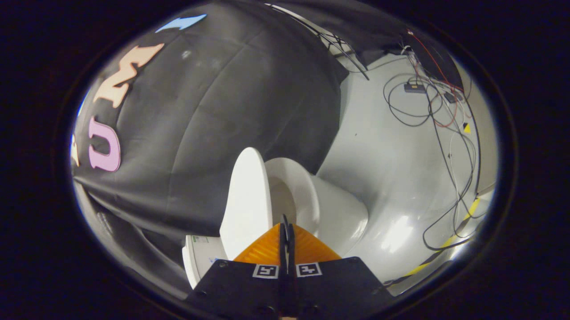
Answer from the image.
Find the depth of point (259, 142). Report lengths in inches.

I'd estimate 20.0 in.

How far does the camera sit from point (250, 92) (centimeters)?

It's 40.4 cm away.

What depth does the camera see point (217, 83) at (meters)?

I'd estimate 0.347 m.

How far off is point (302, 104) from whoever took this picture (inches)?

Its depth is about 19.2 in.

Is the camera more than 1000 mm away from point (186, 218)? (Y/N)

N

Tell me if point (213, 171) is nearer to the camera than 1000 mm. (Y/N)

Y

